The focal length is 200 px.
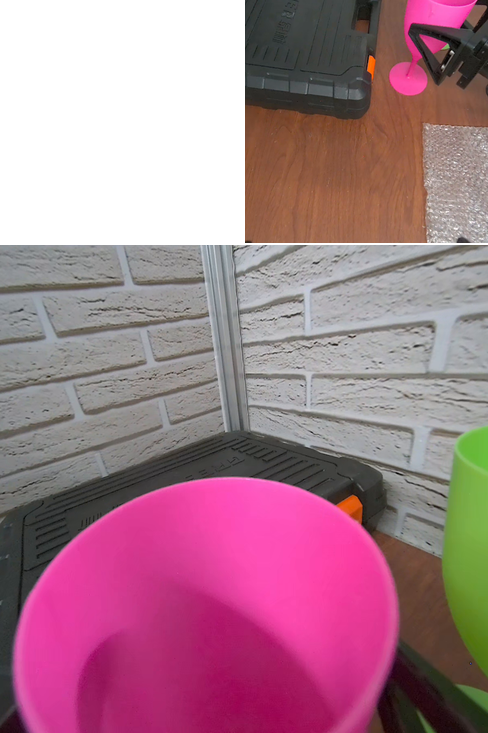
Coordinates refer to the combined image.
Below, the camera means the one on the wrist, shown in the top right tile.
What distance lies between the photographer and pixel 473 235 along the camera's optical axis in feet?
0.936

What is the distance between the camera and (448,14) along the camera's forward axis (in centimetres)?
25.9

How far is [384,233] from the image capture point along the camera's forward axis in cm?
28.3

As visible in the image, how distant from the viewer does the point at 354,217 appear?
290 mm

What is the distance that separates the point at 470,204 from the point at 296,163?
27.4 cm

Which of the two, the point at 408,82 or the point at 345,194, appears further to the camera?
the point at 408,82

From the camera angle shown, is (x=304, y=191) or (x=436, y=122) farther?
(x=436, y=122)

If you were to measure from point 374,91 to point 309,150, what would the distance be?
6.07 inches

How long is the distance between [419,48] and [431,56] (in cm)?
2.2

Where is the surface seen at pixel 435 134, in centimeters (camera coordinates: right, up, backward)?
(11.7, -2.3, -34.8)

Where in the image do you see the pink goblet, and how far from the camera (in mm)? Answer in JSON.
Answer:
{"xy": [437, 7], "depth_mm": 256}

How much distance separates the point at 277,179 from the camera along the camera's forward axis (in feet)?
1.011

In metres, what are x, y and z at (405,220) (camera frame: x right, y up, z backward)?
(0.056, -0.135, -0.291)

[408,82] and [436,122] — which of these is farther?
[408,82]

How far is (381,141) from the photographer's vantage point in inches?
13.39

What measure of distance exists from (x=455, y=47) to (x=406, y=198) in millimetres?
206

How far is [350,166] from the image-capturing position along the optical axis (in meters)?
0.321

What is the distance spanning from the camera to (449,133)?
1.148ft
